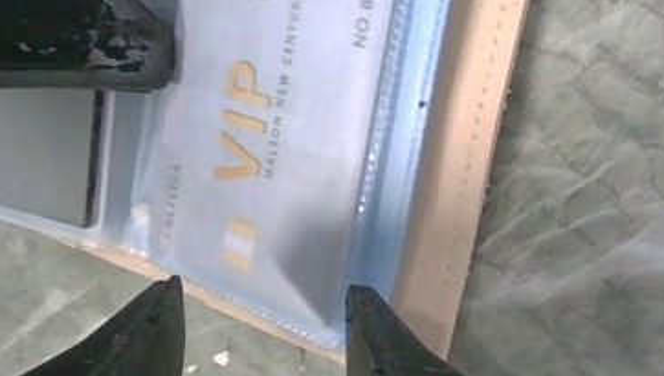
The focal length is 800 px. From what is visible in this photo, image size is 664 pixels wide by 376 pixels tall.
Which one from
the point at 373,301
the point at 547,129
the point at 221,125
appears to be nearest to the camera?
the point at 373,301

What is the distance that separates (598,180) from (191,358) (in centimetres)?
10.7

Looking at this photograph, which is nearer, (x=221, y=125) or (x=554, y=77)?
(x=554, y=77)

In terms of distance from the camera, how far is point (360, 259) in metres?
0.16

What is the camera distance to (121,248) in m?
0.20

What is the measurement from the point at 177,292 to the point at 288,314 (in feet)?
0.12

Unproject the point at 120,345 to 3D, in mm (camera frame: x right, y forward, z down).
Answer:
(-29, 105, 21)

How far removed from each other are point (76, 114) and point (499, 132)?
9.9 centimetres

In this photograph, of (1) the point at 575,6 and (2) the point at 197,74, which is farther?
(2) the point at 197,74

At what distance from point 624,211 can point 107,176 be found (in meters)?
0.11

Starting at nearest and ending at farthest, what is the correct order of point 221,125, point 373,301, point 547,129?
point 373,301 < point 547,129 < point 221,125

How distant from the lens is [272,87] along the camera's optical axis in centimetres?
16.3

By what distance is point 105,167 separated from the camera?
0.19 m

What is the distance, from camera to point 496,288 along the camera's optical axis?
159mm

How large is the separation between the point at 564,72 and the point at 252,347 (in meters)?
0.10

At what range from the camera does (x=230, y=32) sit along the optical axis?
166 mm

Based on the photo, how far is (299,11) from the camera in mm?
157

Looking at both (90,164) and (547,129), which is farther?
(90,164)

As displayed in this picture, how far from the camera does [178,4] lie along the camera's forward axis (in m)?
0.17

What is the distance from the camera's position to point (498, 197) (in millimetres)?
156

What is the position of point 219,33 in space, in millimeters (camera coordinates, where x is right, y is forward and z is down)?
(-24, 168, -33)

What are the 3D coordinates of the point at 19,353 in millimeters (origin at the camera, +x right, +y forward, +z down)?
(-92, 228, 48)

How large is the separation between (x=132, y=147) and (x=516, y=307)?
0.09 m
